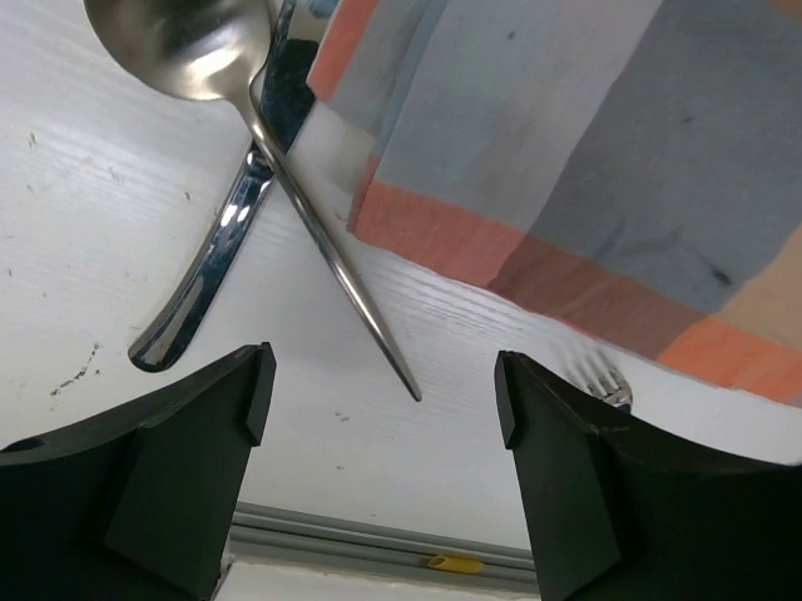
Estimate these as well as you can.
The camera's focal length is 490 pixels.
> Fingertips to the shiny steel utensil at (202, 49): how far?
11.2 cm.
